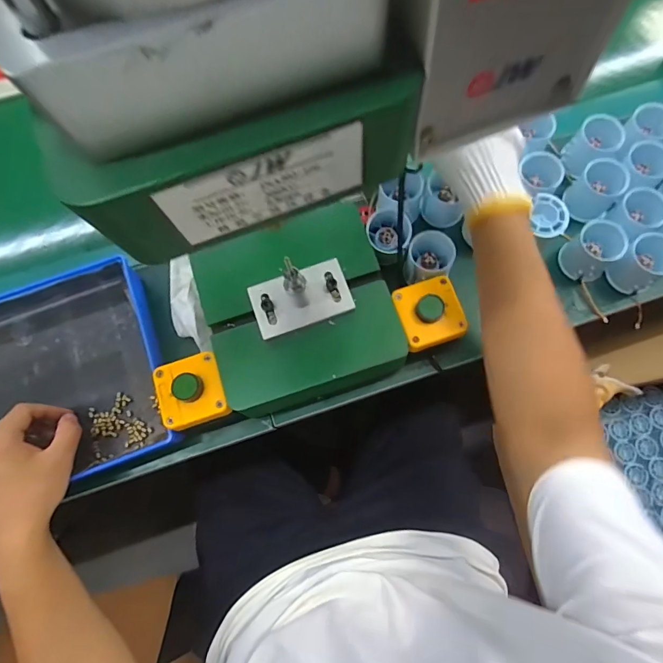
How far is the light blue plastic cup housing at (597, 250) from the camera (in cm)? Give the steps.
Endpoints: (564, 275), (620, 226)
True size ≈ 8.7 cm
Size in pixels = sqrt((620 - 564)^2 + (275 - 226)^2) = 74 px
Focal length ≈ 400 px
Distance = focal length * true size / size in pixels = 400 * 8.7 / 74 = 47.0 cm
